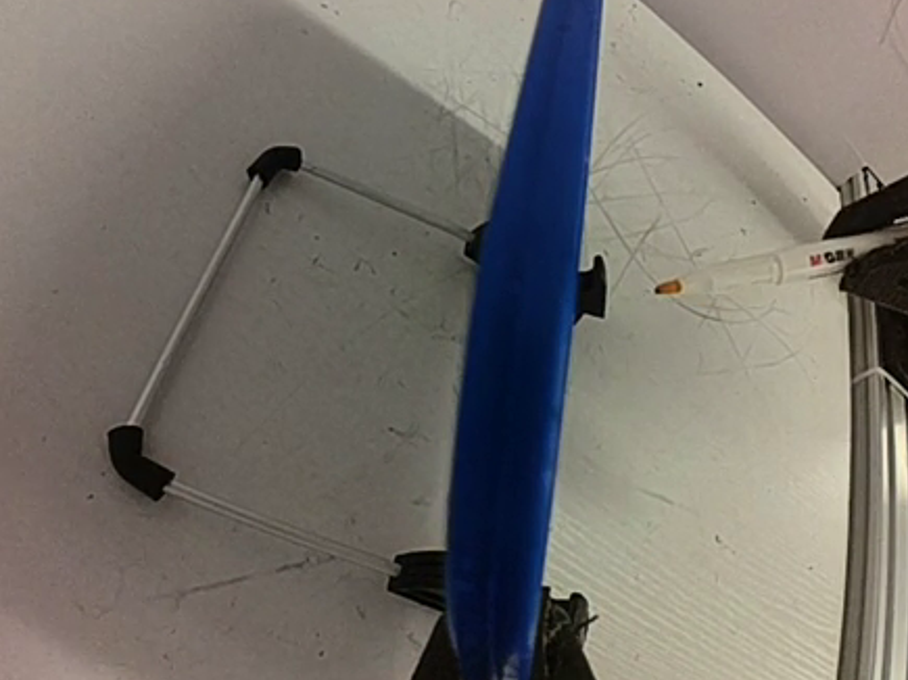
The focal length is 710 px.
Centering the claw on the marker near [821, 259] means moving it 8.9 cm right and 0.8 cm up.
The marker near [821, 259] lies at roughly 19.1 cm from the camera.
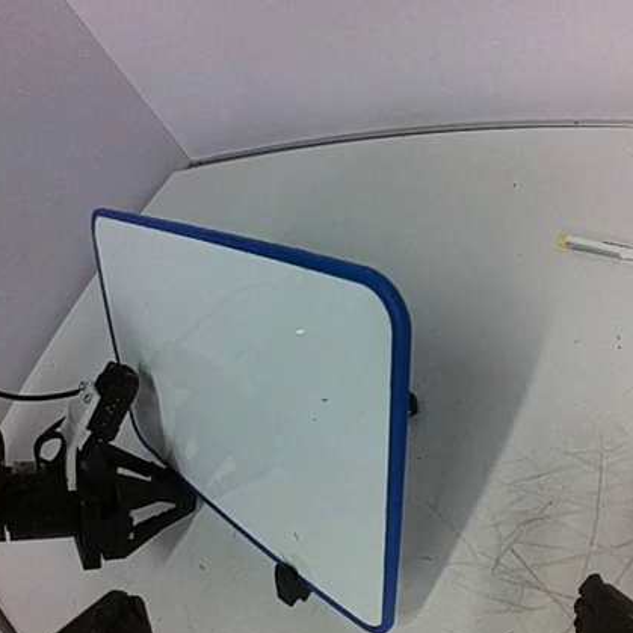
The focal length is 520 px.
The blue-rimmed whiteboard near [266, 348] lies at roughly 23.3 cm from the camera.
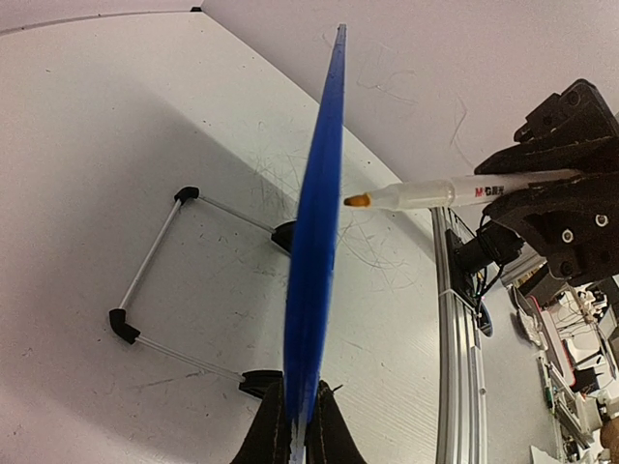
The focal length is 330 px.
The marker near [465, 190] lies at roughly 9.7 cm from the camera.
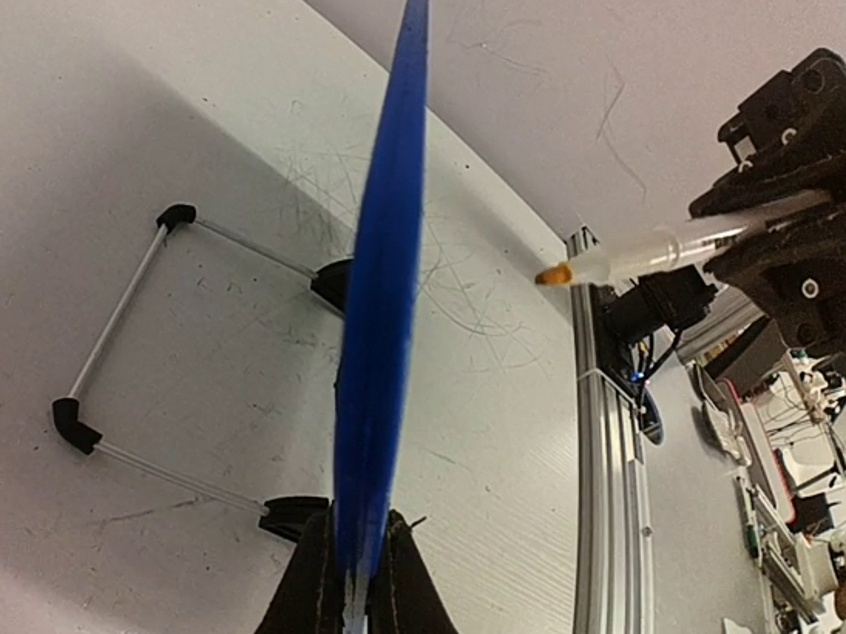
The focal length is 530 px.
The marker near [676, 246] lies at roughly 9.6 cm from the camera.
